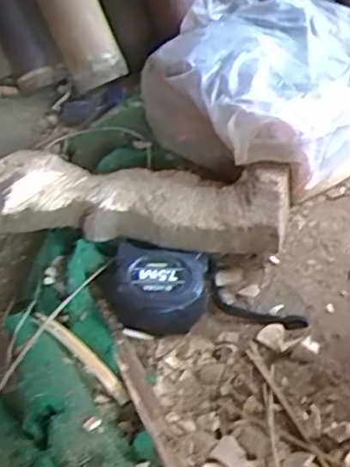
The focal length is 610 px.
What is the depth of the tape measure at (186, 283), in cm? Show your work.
Edges: (99, 281), (307, 319)
Actual size ≈ 18.7 cm
Size in the image = √((307 − 99)² + (319 − 281)²) = 211 px
Distance from the camera = focal length × actual size / size in the image = 610 × 18.7 / 211 = 54.1 cm
